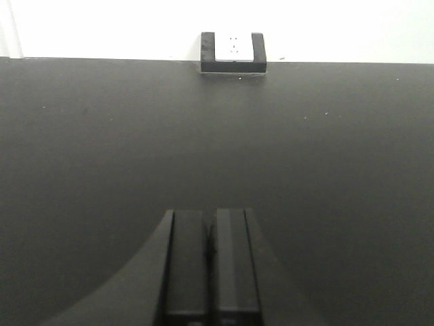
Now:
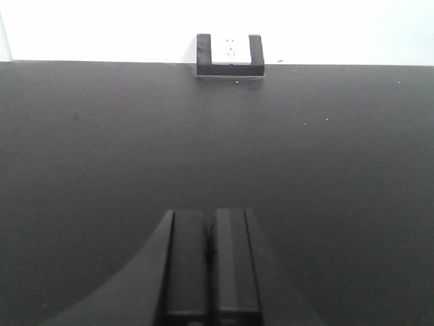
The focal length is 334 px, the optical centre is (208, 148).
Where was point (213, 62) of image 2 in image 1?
[216, 59]
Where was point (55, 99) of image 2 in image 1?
[66, 94]
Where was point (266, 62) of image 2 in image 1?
[268, 60]
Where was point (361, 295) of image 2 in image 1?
[354, 269]
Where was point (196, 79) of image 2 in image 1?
[201, 76]
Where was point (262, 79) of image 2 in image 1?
[265, 76]
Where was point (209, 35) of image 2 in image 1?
[213, 33]
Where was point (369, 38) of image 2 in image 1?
[369, 36]
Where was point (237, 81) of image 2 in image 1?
[239, 78]
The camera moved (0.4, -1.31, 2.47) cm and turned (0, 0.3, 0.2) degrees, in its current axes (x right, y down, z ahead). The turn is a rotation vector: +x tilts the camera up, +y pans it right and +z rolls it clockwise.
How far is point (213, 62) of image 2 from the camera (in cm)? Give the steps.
Match in image 1: (216, 59)
Lens distortion: small
Corrected for the turn = (216, 59) rotated by (0, -0.3, -0.2) degrees = (214, 59)
Disparity in y = 59 - 62 = -3 px, too small to triangulate
Depth ≈ 71.5 cm
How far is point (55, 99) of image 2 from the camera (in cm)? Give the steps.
Match in image 1: (66, 94)
Lens distortion: small
Corrected for the turn = (66, 94) rotated by (0, -0.3, -0.2) degrees = (64, 94)
Disparity in x = 64 - 55 = 9 px, too small to triangulate
Depth ≈ 58.5 cm
